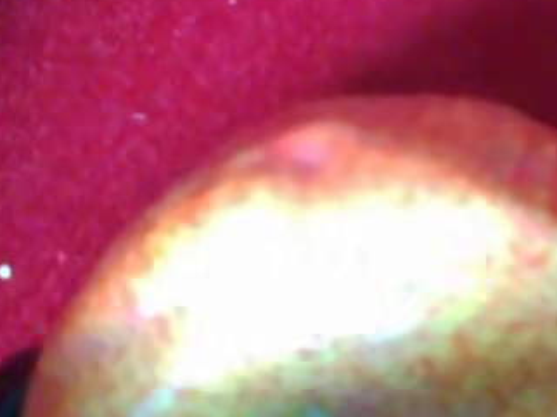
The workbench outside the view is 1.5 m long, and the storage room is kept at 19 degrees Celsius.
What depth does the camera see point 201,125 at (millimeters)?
149 millimeters
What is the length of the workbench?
The workbench is 1.5 m long.
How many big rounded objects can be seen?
There is one big rounded object in view.
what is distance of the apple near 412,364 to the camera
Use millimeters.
80 millimeters
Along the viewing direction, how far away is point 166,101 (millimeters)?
148 millimeters
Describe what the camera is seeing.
The photo is a blurry close-up of a rounded, orange and yellow object that looks like a fruit, with a very bright white glare across it. Behind it is a deep pinkish-red surface with a few pale specks, and a bit of something dark shows at the lower left edge.
